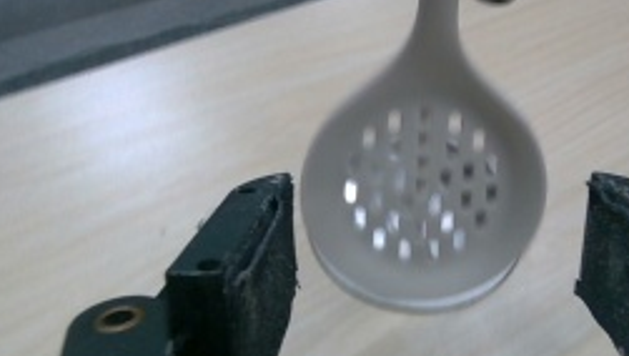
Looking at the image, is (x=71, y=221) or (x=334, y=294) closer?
(x=334, y=294)

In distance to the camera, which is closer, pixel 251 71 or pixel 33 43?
pixel 251 71

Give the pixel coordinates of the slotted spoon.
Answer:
(424, 196)

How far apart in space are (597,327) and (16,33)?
187.5 cm

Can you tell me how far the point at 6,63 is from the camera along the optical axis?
65.62 inches

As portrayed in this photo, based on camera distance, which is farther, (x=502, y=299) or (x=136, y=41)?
(x=136, y=41)

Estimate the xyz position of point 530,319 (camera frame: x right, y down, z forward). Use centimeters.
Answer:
(12.9, 8.5, 31.1)

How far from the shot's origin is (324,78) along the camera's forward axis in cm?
47.8

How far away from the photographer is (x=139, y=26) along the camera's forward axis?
175.6 centimetres

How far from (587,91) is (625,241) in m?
0.41

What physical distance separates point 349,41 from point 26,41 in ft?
5.01

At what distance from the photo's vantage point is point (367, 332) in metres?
0.32

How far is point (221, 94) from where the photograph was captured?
47.4 cm

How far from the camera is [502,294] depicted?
323 millimetres

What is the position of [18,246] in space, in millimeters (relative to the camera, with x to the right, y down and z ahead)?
(-190, 45, 385)

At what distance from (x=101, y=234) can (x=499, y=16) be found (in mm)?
406

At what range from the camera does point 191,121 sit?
45.4 centimetres

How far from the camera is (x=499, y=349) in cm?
30.1
